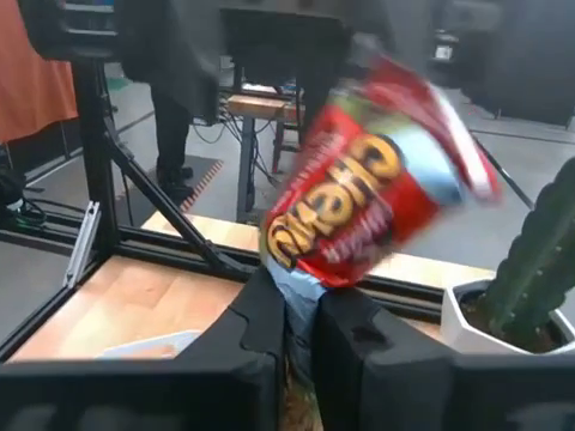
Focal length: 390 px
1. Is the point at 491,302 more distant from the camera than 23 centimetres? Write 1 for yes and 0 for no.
1
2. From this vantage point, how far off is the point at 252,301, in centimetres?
7.7 centimetres
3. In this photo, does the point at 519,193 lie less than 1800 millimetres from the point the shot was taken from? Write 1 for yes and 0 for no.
0
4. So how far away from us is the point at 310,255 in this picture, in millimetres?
80 millimetres
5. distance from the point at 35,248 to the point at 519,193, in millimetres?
3634 millimetres
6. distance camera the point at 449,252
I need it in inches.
98.3 inches
